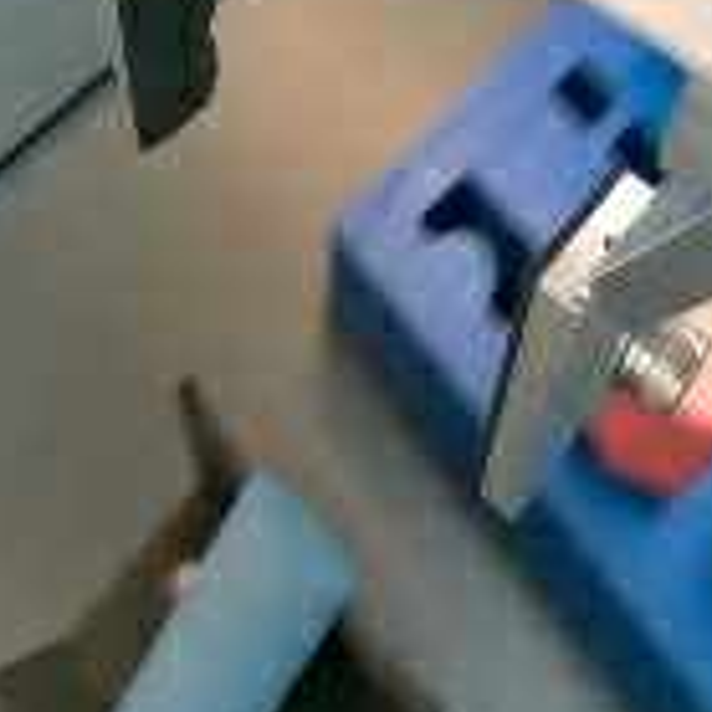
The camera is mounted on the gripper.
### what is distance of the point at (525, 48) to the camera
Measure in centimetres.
37.0

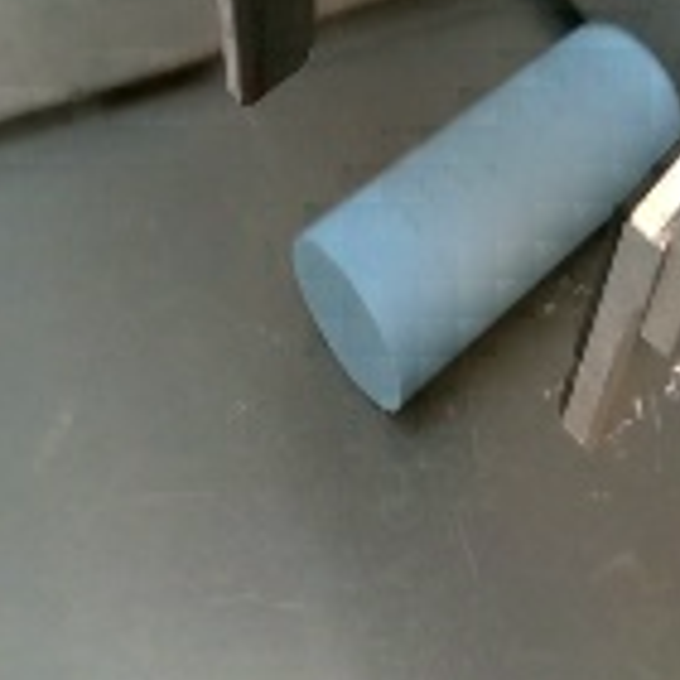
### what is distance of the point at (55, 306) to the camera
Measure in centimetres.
20.9

